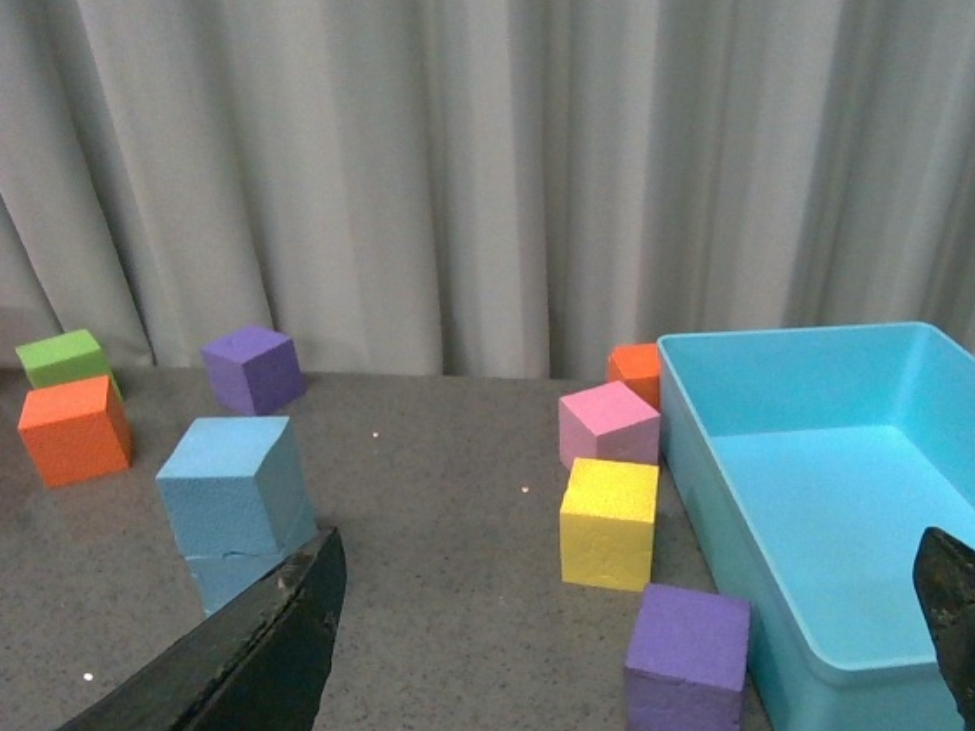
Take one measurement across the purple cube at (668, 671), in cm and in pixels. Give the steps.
Real span ≈ 5.9 cm
Opposite edges: (624, 668), (746, 678)
Span in the image = √((746 − 624)² + (678 − 668)²) = 122 px
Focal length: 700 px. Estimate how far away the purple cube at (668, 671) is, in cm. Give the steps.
Distance = focal length × real span / span in the image = 700 × 5.9 / 122 = 33.9 cm
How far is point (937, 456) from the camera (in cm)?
57.1
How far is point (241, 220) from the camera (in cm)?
65.5
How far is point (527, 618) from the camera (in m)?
0.44
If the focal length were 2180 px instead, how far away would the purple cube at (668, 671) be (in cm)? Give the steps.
Distance = focal length × real span / span in the image = 2180 × 5.9 / 122 = 105.4 cm
